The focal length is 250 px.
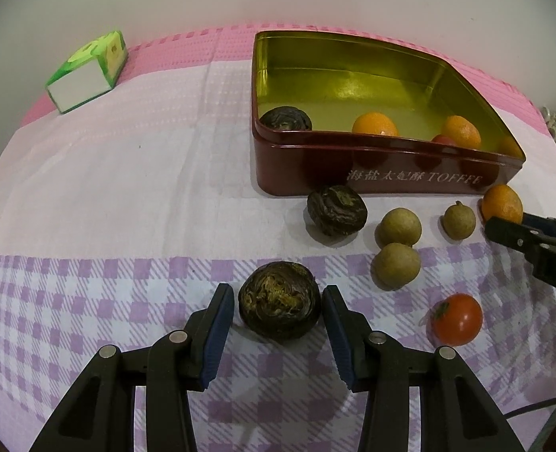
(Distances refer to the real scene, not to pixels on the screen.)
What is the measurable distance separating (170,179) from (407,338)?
0.599ft

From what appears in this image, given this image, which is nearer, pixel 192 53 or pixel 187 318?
pixel 187 318

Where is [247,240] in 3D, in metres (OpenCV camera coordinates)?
(-0.017, 0.009, 0.139)

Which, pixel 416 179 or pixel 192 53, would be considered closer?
pixel 416 179

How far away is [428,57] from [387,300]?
0.282m

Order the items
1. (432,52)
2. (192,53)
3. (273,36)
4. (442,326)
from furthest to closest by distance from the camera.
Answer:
(432,52) > (192,53) > (273,36) > (442,326)

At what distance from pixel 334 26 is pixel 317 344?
1.517 feet

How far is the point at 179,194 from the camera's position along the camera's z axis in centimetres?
15.2

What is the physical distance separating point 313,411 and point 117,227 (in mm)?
163

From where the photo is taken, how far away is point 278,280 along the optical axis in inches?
4.16

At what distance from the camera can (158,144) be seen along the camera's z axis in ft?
0.576

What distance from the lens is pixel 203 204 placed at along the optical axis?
0.149 m

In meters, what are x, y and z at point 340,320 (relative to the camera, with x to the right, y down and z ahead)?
(0.024, 0.036, 0.088)

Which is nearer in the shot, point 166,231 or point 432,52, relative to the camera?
point 166,231

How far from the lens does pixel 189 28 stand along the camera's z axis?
0.991ft

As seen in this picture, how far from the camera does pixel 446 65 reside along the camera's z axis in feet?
0.642

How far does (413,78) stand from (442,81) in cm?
4.0

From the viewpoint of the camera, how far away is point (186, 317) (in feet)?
0.382

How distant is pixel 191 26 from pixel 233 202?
1.265 ft

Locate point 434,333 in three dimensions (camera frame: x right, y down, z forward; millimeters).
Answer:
(92, 63, 113)

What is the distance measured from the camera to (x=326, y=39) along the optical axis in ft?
0.651

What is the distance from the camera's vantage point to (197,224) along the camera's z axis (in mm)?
143

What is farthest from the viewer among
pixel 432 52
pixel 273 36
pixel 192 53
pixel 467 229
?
pixel 432 52
